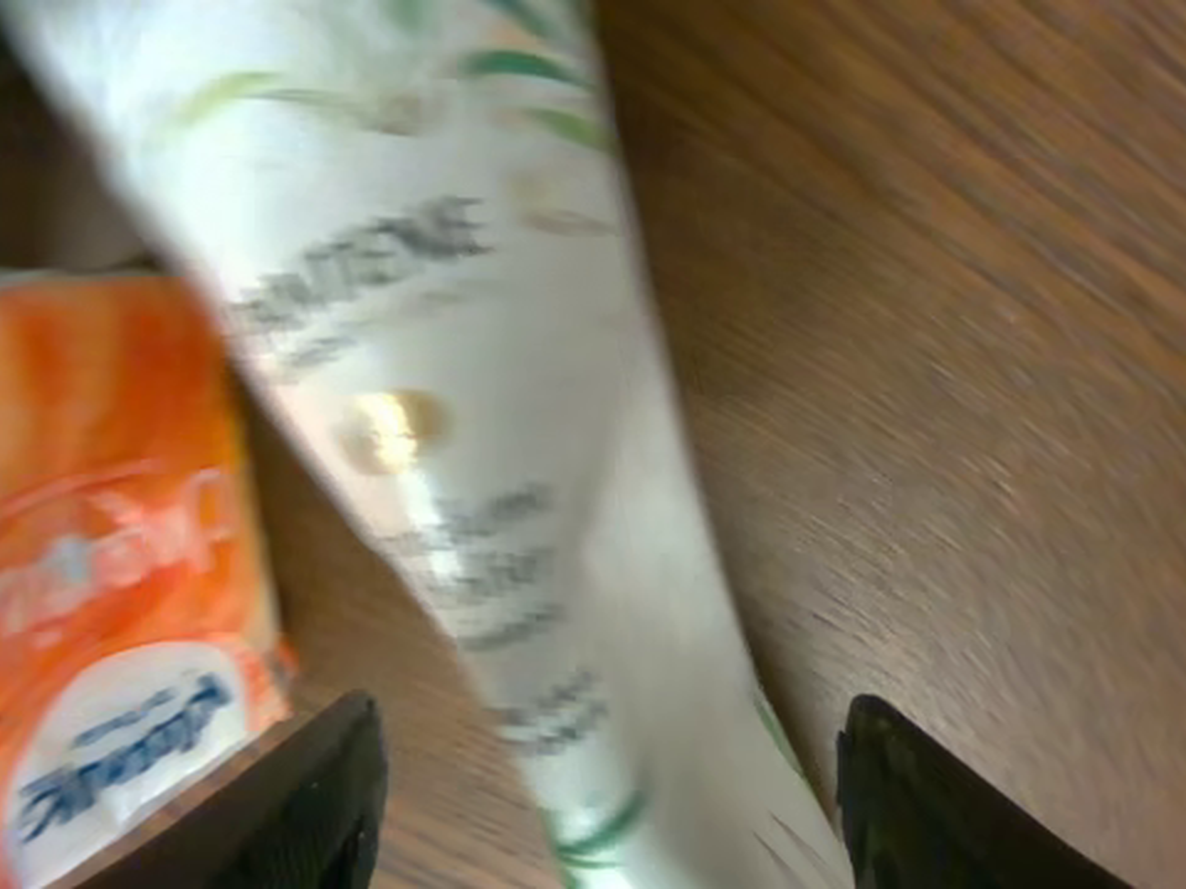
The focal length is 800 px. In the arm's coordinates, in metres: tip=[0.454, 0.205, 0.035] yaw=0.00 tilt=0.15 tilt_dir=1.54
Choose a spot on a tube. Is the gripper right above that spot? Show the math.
Tube: pixel (359, 159)
Where the gripper would land: (606, 714)
Error right in the image ≈ -0.023 m
Error up in the image ≈ 0.064 m
Image right, in the arm's axes = (cos(yaw), sin(yaw)) = (cos(0.00), sin(0.00)) = (1.000, 0.000)
Image up, in the arm's axes = (-sin(yaw), cos(yaw)) = (0.000, 1.000)
Move = error right * image right + error up * image up = -0.023 * (1.000, 0.000) + 0.064 * (0.000, 1.000) = (-0.023, 0.064) m
Target = tip + move = (0.454, 0.205) + (-0.023, 0.064) = (0.431, 0.269) m
Length of the move = sqrt((-0.023)^2 + 0.064^2) = 0.068 m
Lined up (within 0.02 m)? 0.068 >= 0.02, so no
